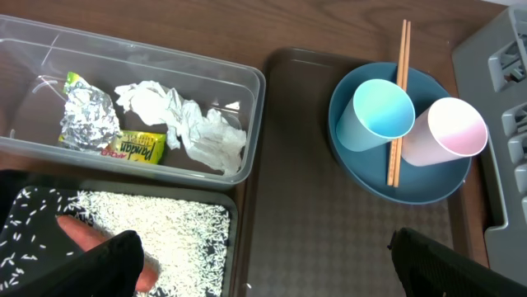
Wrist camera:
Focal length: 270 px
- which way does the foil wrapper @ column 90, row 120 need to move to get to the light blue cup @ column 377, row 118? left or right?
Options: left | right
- right
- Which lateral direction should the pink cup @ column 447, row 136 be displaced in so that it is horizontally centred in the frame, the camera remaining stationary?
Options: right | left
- left
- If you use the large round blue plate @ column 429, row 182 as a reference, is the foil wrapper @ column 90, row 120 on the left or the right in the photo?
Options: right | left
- left
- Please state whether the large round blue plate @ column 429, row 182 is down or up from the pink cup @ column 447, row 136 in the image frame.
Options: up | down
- down
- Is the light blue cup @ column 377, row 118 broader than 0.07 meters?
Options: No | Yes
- Yes
